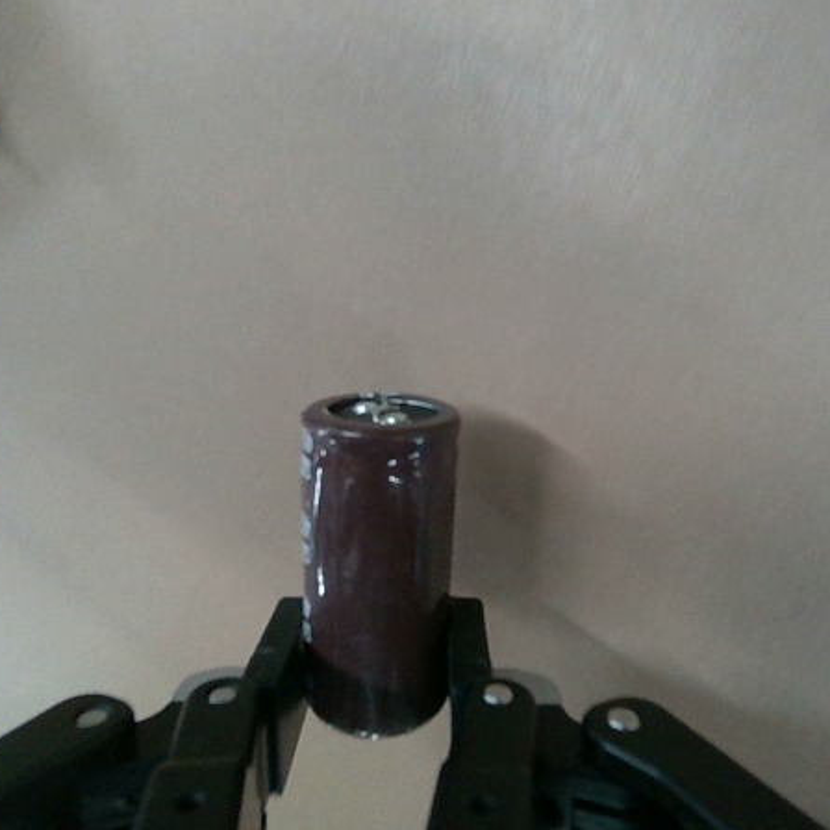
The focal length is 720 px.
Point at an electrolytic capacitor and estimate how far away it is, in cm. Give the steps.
Position in the image: (377, 451)
Edge pixels: (380, 393), (380, 736)
Span in pixels = 736 - 393 = 343 px
Actual span ≈ 6.4 cm
Distance = focal length × actual span / span in pixels = 720 × 6.4 / 343 = 13.4 cm
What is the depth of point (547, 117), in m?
0.152
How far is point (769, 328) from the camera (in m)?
0.142
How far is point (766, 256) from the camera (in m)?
0.140
